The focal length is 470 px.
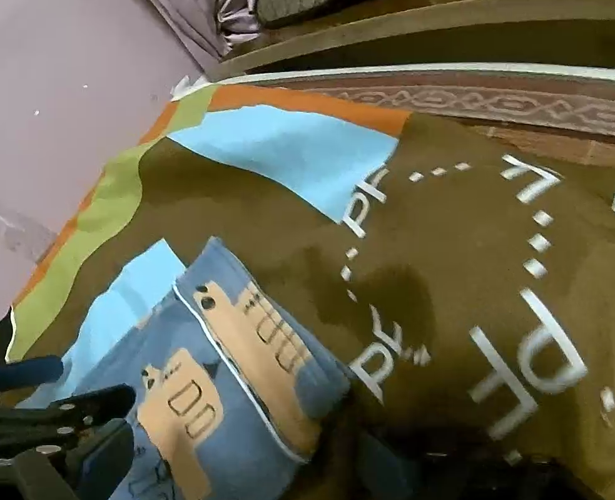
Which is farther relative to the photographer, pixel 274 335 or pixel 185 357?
pixel 185 357

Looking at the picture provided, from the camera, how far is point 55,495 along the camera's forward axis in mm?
63

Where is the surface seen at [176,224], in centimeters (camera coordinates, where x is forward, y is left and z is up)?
(29.5, 8.4, 1.7)

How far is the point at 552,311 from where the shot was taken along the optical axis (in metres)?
0.104

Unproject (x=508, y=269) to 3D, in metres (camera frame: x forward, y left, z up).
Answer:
(0.119, -0.055, -0.004)

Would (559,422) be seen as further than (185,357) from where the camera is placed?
No

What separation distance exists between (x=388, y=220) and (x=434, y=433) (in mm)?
83

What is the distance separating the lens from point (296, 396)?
15.8 cm

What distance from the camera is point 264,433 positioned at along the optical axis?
0.159 metres

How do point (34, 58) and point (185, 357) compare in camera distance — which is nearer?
point (185, 357)

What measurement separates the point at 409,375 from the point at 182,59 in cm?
54.4

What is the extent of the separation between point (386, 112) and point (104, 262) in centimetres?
23.7

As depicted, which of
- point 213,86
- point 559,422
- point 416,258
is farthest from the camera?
point 213,86

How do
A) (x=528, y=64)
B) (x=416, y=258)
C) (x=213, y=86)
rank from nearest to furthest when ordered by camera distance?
(x=416, y=258)
(x=528, y=64)
(x=213, y=86)

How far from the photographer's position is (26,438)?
15.2 cm

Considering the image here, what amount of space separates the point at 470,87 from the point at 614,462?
0.777 ft

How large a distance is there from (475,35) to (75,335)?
0.338 metres

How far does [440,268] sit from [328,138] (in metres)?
0.107

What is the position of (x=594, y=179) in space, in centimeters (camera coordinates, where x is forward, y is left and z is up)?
(13.9, -10.0, 2.7)

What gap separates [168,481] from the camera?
170mm

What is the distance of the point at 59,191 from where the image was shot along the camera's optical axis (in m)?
0.494

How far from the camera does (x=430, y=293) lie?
0.134 meters

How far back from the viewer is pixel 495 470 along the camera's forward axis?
8.1 cm
